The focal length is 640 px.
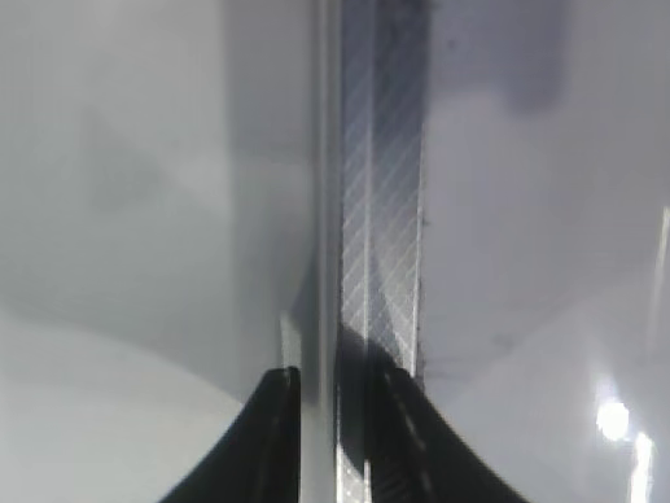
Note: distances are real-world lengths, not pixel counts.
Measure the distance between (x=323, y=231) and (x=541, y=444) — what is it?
0.065 meters

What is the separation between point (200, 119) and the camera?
105 mm

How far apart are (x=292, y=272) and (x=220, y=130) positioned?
0.029 meters

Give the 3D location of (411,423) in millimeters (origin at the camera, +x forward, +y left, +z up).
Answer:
(95, -11, -25)

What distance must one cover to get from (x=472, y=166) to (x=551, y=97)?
0.058 feet

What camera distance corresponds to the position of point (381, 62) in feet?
0.347

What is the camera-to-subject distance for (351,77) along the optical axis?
0.348 ft

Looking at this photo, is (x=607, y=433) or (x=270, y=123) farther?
(x=607, y=433)

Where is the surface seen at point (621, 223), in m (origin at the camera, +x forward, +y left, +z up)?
(0.121, -0.054, 0.005)

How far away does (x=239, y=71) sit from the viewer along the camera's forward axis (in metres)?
0.104

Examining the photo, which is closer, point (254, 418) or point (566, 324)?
point (254, 418)

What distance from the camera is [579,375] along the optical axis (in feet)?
0.428

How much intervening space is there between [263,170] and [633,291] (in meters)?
0.076

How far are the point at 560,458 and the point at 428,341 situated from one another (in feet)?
0.137

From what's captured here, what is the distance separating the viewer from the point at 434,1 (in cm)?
10.5

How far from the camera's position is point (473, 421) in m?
0.128

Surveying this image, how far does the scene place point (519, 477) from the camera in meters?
0.134

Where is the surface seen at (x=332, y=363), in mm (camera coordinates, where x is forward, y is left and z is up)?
(120, 0, -21)

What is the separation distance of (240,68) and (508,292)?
6.4 centimetres

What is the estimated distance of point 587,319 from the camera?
127 millimetres

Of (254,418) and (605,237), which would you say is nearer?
(254,418)
